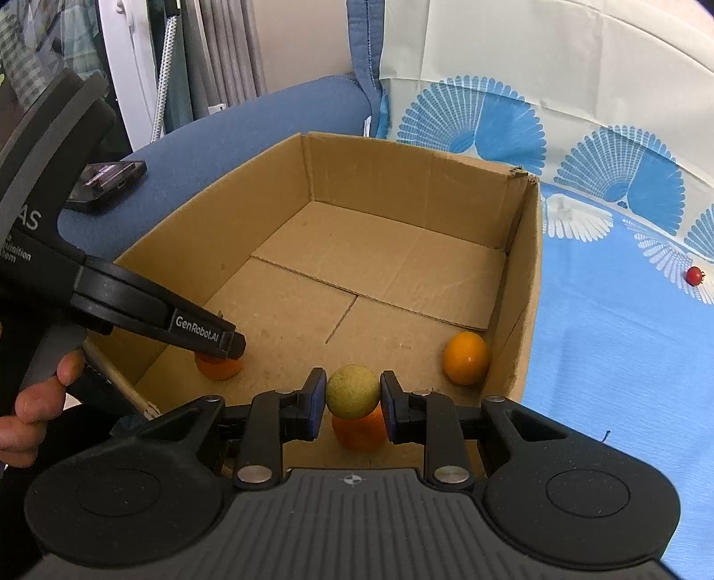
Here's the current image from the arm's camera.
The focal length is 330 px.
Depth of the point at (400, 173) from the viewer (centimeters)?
35.8 centimeters

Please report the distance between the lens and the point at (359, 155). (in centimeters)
36.6 centimeters

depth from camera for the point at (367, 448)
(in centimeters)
19.8 centimeters

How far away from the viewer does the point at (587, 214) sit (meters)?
0.438 meters

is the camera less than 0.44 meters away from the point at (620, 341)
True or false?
True

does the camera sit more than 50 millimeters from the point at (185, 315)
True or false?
True

